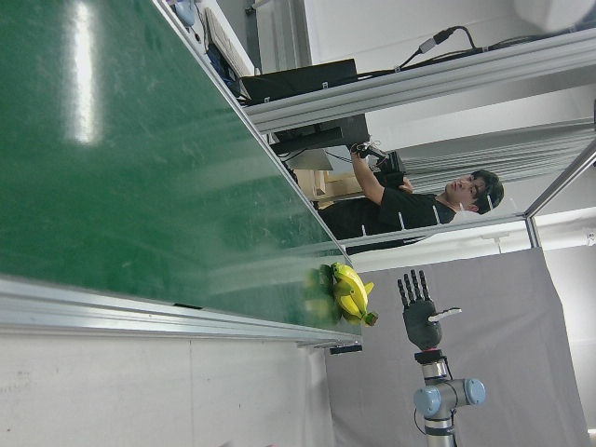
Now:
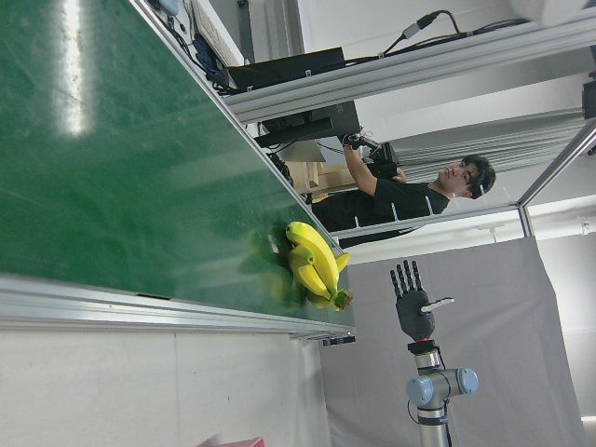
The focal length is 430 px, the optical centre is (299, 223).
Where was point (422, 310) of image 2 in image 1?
[429, 320]
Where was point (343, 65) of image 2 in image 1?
[358, 78]
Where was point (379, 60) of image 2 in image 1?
[395, 74]
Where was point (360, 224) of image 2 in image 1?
[367, 233]
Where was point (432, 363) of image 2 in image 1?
[439, 373]
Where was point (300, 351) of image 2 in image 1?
[307, 359]
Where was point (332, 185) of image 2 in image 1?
[339, 193]
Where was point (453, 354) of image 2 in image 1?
[460, 364]
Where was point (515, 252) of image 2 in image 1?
[522, 263]
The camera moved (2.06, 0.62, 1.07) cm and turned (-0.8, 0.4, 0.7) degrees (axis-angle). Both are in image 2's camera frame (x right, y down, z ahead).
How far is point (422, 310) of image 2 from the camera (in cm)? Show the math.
Same point in image 1: (429, 320)
Lens distortion: small
Without the rotation = (429, 320) rotated by (0.8, -0.4, -0.7) degrees = (426, 312)
Parallax in x = 426 - 422 = 4 px, too small to triangulate
Estimated depth ~ 139.4 cm
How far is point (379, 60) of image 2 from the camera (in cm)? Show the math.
Same point in image 1: (395, 74)
Lens distortion: small
Without the rotation = (395, 74) rotated by (0.8, -0.4, -0.7) degrees = (390, 66)
Parallax in x = 390 - 379 = 11 px
Pixels from centre = 390 - 299 = 91 px
Depth = (focal length * move right - pixels from centre * move ahead) / parallax = (430 * 2.06 - 91 * 1.07) / 11 = (885.8 - 97.37) / 11 = 788.43 / 11 = 71.7 cm
